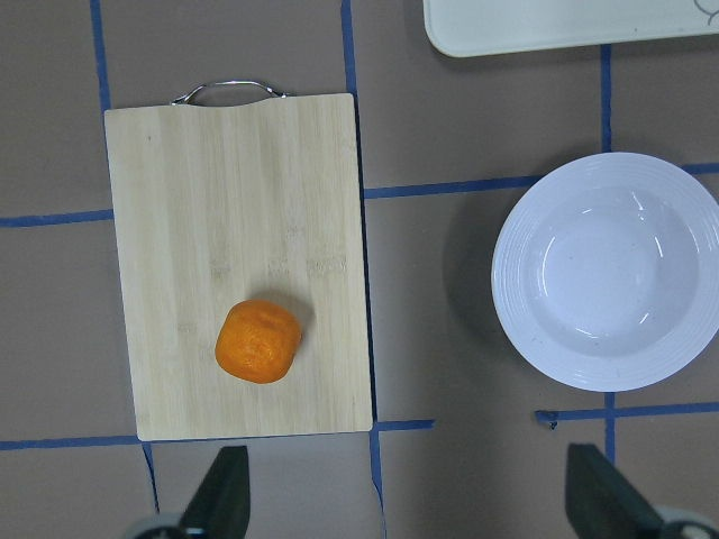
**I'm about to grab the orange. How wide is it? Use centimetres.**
6.9

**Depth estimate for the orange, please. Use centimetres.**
45.1

